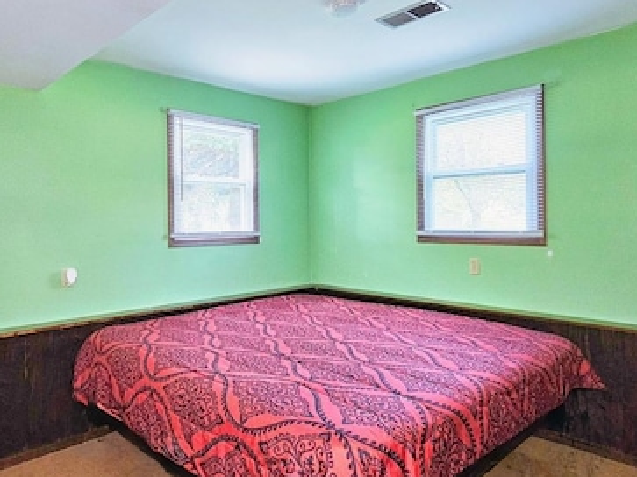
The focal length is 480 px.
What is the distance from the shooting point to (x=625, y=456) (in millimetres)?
2795

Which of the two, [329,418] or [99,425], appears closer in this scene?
[329,418]

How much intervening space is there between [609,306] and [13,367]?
3.35m

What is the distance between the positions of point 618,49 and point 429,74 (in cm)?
112

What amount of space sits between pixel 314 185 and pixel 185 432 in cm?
281

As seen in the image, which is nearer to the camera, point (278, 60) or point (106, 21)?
point (106, 21)

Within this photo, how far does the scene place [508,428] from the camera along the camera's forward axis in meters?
2.12

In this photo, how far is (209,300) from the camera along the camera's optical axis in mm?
3579

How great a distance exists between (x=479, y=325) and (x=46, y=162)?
110 inches

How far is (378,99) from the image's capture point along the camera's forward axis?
3.94 m

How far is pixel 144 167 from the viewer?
10.5ft

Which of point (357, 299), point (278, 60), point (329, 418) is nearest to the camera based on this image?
point (329, 418)

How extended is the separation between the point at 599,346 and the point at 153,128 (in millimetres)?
2992

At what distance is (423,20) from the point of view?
2.62m

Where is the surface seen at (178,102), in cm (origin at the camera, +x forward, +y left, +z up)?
(338, 103, 99)

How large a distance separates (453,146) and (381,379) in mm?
2085

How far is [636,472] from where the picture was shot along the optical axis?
106 inches

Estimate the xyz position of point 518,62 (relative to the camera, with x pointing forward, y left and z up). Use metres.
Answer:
(3.27, -1.25, 1.14)

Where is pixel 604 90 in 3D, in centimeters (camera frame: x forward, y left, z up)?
(296, -158, 85)

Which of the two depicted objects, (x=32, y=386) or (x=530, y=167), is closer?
(x=32, y=386)

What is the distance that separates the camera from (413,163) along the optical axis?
3.75m

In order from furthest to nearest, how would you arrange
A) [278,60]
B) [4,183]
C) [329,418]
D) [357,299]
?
[357,299], [278,60], [4,183], [329,418]

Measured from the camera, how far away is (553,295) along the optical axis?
10.5ft
